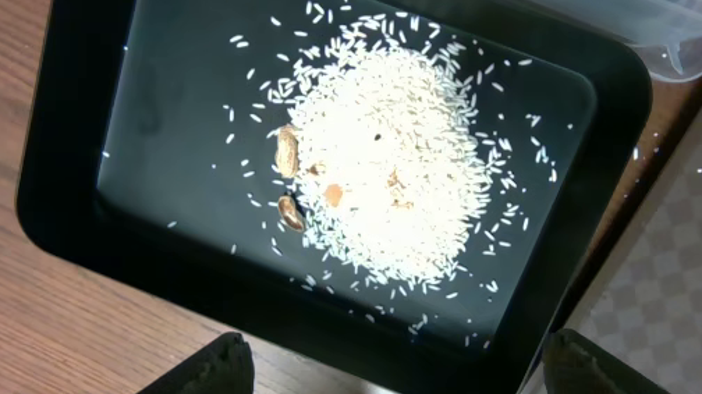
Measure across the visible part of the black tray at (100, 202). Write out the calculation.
Real size ≈ 27.7 cm
Edge pixels: (48, 36), (585, 247)
Apparent size = √((585 − 48)² + (247 − 36)²) = 577 px
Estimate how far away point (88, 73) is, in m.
0.239
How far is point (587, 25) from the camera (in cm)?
21.2
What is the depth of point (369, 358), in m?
0.242
